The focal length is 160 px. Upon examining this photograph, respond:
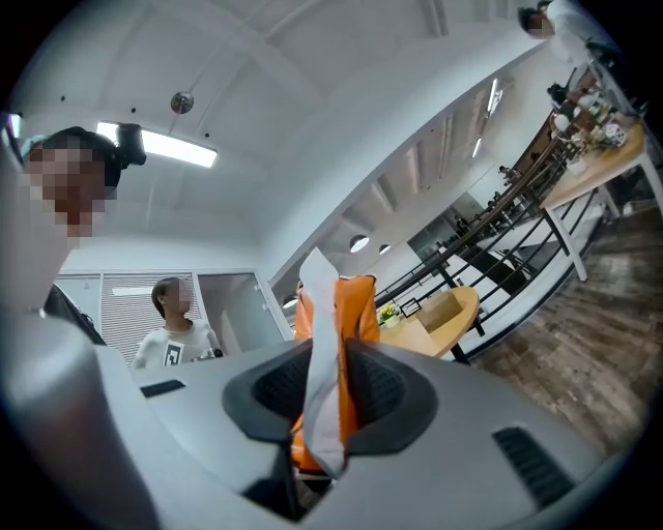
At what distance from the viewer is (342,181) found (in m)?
1.55

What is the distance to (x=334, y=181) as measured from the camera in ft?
5.28

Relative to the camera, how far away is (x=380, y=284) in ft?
19.15

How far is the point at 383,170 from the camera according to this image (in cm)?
141.8

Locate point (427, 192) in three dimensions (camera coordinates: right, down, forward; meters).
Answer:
(3.415, -2.523, 4.894)

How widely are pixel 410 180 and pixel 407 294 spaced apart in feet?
12.27

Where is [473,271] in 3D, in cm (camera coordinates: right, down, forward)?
(384.1, 28.0, 340.8)

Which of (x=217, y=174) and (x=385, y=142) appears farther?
(x=217, y=174)

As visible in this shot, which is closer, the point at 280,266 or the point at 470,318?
the point at 470,318

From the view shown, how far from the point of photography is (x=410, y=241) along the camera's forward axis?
5484 millimetres

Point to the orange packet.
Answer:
(350, 310)

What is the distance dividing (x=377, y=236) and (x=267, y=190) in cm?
436.6

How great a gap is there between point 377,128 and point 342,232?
3.44 meters

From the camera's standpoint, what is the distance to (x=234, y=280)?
1.85m

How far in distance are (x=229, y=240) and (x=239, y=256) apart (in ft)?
0.98

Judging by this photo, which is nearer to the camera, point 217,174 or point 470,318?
point 470,318

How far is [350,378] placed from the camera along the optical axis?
9.8 cm

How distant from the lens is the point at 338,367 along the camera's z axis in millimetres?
98
